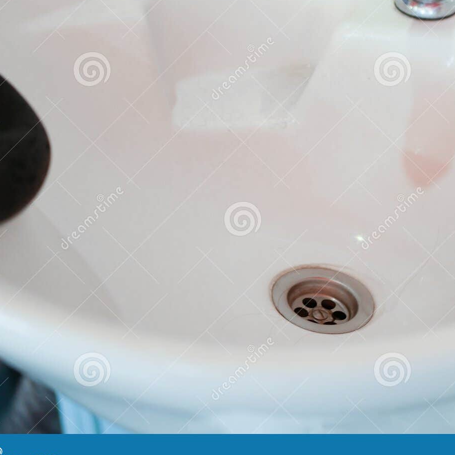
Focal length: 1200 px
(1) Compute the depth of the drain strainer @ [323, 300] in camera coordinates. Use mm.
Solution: 882 mm
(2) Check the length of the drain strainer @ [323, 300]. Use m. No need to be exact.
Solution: 0.08 m
